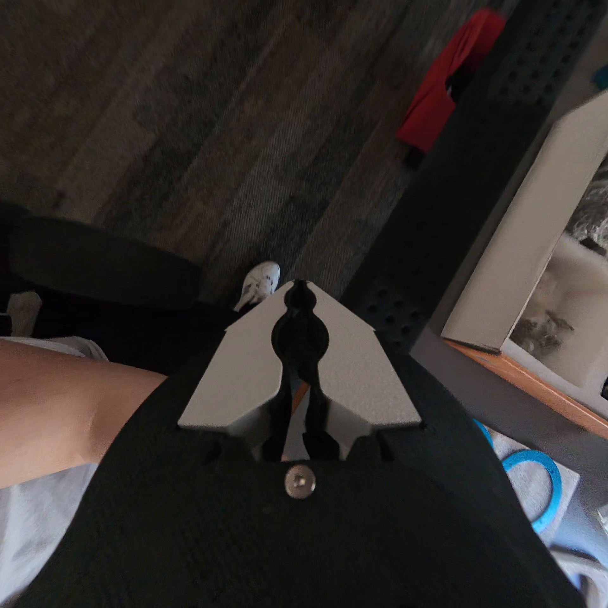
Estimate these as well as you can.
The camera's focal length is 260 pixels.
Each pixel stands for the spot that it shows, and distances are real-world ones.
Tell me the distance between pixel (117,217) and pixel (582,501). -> Somewhere around 1.326 metres.
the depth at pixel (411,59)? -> Maybe 1.042 metres.
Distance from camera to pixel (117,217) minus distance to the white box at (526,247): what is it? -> That's about 0.622 metres.
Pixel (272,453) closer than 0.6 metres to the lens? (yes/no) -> Yes
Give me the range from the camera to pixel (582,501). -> Estimated at 0.366 metres.
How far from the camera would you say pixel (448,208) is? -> About 0.301 metres from the camera.
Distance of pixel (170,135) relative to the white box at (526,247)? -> Approximately 1.105 metres.
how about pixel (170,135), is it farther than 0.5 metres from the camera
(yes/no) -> Yes
